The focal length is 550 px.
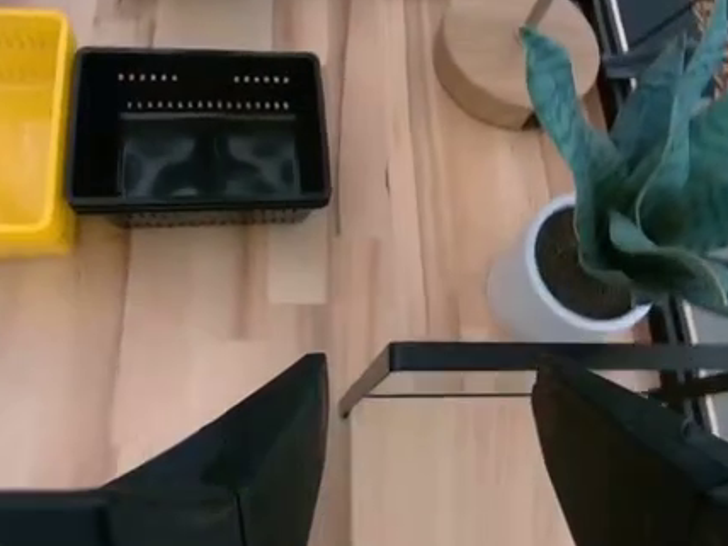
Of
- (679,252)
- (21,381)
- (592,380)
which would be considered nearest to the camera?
(592,380)

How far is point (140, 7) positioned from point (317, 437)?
482 mm

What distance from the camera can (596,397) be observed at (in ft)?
0.27

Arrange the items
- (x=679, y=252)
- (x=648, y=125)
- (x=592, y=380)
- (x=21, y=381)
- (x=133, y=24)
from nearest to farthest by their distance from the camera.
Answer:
(x=592, y=380) < (x=679, y=252) < (x=648, y=125) < (x=21, y=381) < (x=133, y=24)

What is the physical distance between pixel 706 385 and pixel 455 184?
9.16 inches

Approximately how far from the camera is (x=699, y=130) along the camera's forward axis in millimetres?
273

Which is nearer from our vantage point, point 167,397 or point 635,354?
point 635,354

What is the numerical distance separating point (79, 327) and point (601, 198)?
1.079 feet

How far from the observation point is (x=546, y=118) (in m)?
0.24

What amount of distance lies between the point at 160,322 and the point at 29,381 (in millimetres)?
84

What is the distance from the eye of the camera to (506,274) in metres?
0.38

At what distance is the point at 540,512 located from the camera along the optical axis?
32.0cm

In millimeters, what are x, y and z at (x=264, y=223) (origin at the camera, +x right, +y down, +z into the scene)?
(-73, -36, 412)

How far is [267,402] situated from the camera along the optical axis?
0.08 m

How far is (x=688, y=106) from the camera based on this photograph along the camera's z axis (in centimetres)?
23.6

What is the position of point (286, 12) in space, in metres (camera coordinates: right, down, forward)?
(-0.067, -0.228, 0.487)

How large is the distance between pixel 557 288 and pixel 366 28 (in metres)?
0.30

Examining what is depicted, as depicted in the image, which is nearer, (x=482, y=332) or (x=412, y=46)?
(x=482, y=332)

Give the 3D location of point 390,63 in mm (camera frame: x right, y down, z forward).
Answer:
(24, -183, 484)

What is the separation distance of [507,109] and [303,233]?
0.20 m

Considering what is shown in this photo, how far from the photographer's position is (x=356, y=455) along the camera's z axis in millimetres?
315

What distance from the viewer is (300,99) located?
41.5 cm

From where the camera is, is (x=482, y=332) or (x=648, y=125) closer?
(x=648, y=125)
